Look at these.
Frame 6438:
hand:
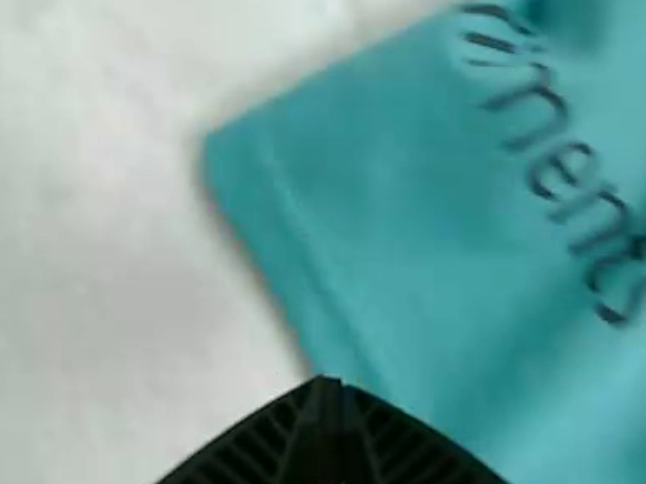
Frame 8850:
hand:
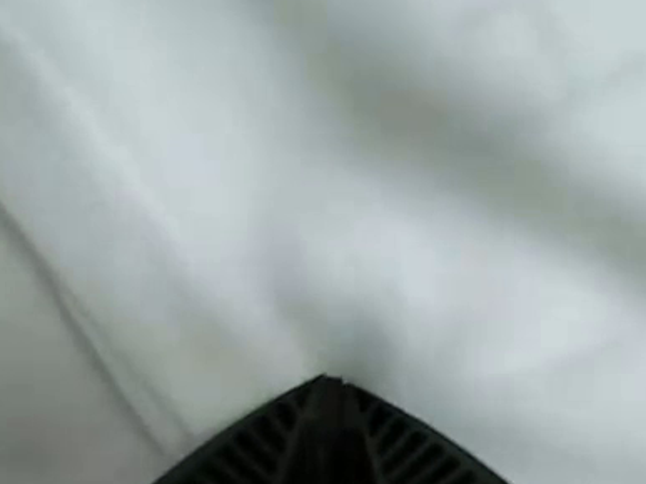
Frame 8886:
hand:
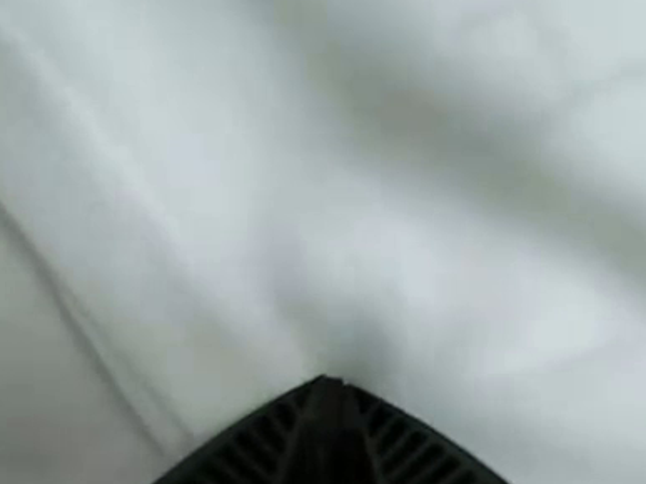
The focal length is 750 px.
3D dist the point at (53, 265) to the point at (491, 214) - 8.3 cm
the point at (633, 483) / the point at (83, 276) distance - 11.7 cm
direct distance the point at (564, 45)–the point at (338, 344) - 6.9 cm
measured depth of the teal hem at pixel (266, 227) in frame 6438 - 16.7 cm
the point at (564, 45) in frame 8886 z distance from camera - 11.9 cm
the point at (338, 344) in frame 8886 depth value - 14.9 cm
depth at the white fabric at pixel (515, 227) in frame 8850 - 12.2 cm
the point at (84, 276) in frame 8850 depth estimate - 12.8 cm
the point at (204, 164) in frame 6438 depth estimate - 16.8 cm
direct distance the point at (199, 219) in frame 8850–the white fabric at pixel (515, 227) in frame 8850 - 5.4 cm
